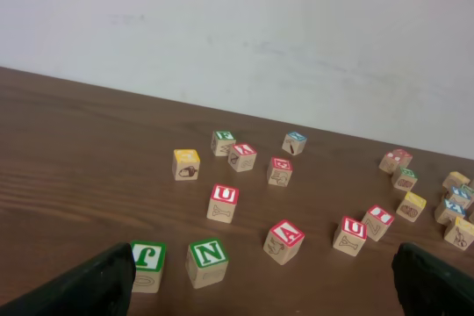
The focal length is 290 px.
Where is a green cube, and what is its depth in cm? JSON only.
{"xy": [147, 265], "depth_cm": 23.2}
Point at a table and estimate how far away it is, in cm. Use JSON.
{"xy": [50, 132], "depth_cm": 39.8}
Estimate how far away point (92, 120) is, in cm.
44.9
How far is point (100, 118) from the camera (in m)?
0.462
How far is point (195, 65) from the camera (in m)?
0.556
